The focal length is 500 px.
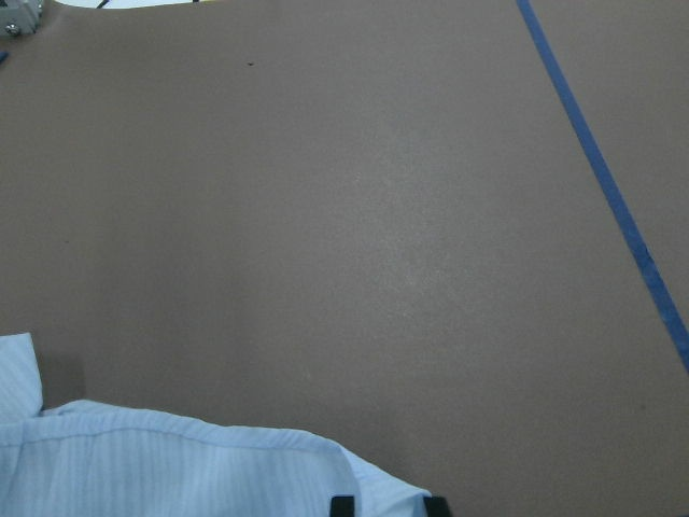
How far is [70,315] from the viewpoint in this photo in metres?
0.266

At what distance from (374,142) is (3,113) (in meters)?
0.254

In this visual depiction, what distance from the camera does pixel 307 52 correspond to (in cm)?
36.8

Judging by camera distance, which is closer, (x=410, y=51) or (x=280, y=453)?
(x=280, y=453)

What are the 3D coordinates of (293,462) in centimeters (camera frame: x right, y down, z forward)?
(-2.3, 8.9, 21.7)

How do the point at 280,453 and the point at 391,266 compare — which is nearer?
the point at 280,453

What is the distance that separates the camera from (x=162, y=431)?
23.2 centimetres

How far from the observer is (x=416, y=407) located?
0.241 meters

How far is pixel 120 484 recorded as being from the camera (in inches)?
8.70

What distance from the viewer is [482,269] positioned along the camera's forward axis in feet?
0.911

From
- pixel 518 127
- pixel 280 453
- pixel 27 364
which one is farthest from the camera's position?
pixel 518 127

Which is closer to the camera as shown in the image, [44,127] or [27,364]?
[27,364]

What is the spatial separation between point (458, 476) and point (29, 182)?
0.986ft

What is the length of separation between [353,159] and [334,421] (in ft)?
0.532

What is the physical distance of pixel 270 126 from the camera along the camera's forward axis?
1.091 ft

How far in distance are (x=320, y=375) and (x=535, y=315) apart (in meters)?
0.118

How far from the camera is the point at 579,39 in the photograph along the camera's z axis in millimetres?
373

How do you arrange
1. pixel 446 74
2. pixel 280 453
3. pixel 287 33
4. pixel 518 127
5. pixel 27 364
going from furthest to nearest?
pixel 287 33 > pixel 446 74 > pixel 518 127 > pixel 27 364 > pixel 280 453

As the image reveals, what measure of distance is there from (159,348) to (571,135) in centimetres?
28.3

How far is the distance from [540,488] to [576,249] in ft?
0.432

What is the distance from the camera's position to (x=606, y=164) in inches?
12.34

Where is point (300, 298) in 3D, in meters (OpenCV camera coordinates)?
(-0.024, 0.023, 0.270)

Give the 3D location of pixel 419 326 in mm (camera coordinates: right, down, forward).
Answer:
(39, 37, 261)
